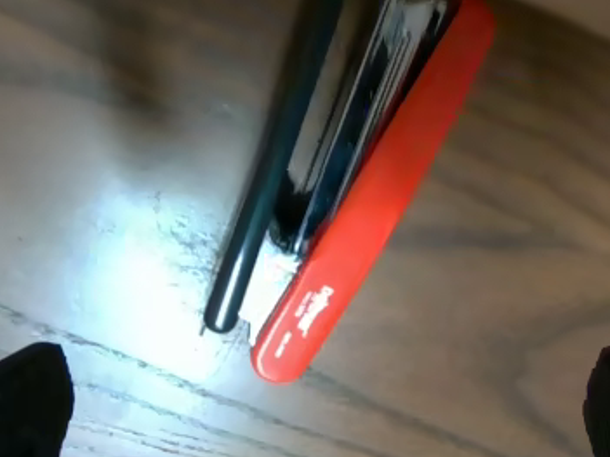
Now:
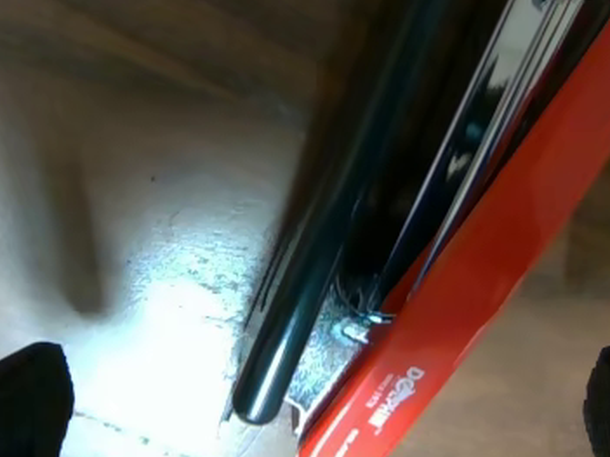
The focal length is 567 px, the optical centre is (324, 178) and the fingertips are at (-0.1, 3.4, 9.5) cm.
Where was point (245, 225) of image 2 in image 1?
[212, 199]
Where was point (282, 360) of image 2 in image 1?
[236, 285]
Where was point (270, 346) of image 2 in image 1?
[227, 276]
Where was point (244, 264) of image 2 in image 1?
[211, 227]
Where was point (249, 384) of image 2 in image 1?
[214, 305]
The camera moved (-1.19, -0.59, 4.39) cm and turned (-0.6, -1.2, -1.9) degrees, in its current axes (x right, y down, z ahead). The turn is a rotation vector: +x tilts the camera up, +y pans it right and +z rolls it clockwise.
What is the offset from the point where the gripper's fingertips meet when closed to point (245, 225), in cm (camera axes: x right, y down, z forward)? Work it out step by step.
In image 1: (212, 199)
Lens distortion: small
Corrected for the turn = (212, 199) rotated by (0.6, 1.2, 1.9) degrees = (224, 189)
Shift in y = 189 − 225 = -36 px
Pixels from centre = 189 − 178 = 11 px
Depth = (focal length × move down − pixels from centre × move ahead) ÷ shift = (567 × (-0.59) − 11 × 4.39) ÷ (-36) = (-334.53 − 48.29) ÷ (-36) = -382.82 ÷ (-36) = 10.6 cm
Right of the camera = (x − centre x) × depth ÷ focal length = (245 − 324) × 10.6 ÷ 567 = -1.5 cm
Down from the camera = (y − centre y) × depth ÷ focal length = (225 − 178) × 10.6 ÷ 567 = 0.9 cm
Offset = (right, down, depth) − fingertips = (-1.5, 0.9, 10.6) − (-0.1, 3.4, 9.5) = (-1.4, -2.5, 1.1) cm
Between the fingers? no
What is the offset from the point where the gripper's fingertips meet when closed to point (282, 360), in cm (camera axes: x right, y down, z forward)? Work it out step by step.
In image 1: (236, 285)
Lens distortion: small
Corrected for the turn = (236, 285) rotated by (0.6, 1.2, 1.9) degrees = (245, 276)
Shift in y = 276 − 360 = -84 px
Pixels from centre = 276 − 178 = 98 px
Depth = (focal length × move down − pixels from centre × move ahead) ÷ shift = (567 × (-0.59) − 98 × 4.39) ÷ (-84) = (-334.53 − 430.22) ÷ (-84) = -764.75 ÷ (-84) = 9.1 cm
Right of the camera = (x − centre x) × depth ÷ focal length = (282 − 324) × 9.1 ÷ 567 = -0.7 cm
Down from the camera = (y − centre y) × depth ÷ focal length = (360 − 178) × 9.1 ÷ 567 = 2.9 cm
Offset = (right, down, depth) − fingertips = (-0.7, 2.9, 9.1) − (-0.1, 3.4, 9.5) = (-0.6, -0.5, -0.4) cm
Between the fingers? yes
